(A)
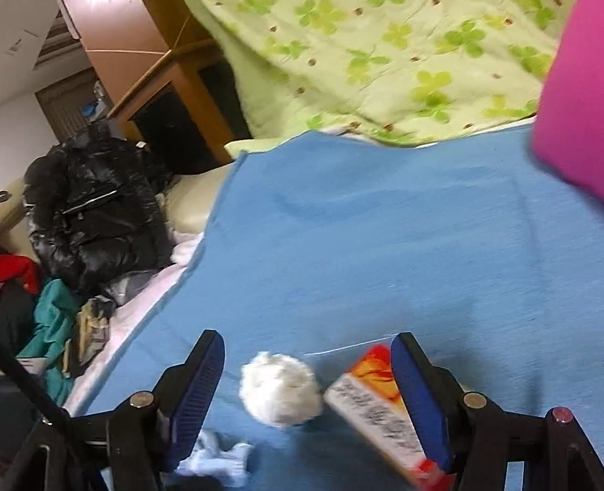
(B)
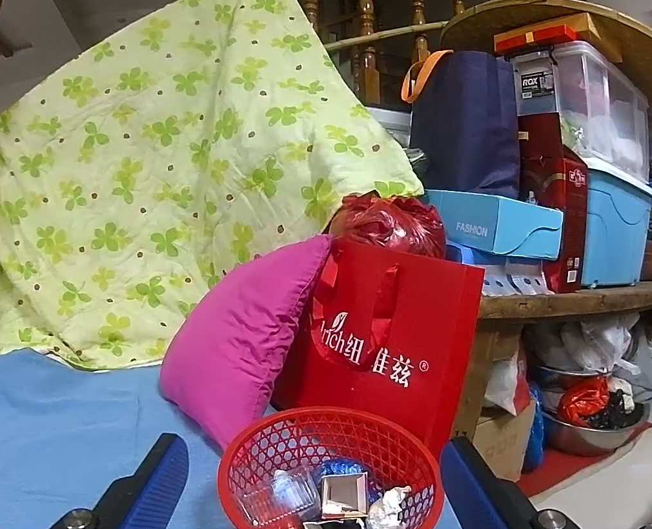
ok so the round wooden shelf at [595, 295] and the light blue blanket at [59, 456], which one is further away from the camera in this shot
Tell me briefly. The round wooden shelf, I'd say.
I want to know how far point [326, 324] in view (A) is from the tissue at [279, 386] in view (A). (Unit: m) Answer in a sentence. I'd say 0.089 m.
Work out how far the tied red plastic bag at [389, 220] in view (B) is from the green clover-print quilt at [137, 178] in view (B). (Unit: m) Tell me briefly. Best guess: 0.889 m.
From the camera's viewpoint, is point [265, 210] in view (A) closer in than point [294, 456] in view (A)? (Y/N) N
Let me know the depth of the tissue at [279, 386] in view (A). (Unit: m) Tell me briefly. 0.213 m from the camera.
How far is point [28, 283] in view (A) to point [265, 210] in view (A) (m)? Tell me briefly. Best guess: 0.573 m.
